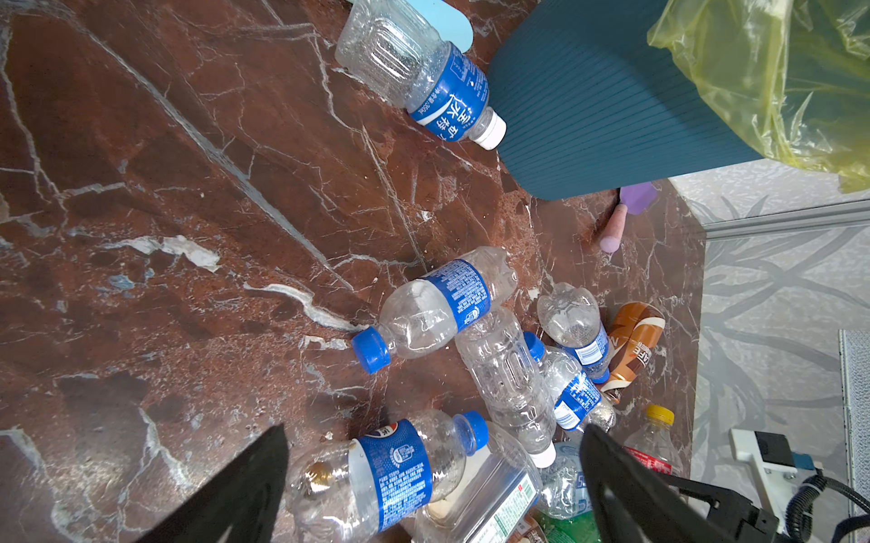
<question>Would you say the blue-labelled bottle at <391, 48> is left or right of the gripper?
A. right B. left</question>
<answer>B</answer>
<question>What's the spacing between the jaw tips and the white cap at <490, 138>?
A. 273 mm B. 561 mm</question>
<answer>A</answer>
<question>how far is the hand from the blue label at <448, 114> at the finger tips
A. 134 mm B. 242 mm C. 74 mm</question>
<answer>B</answer>
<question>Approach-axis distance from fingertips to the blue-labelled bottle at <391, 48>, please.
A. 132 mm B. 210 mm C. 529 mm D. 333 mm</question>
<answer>B</answer>
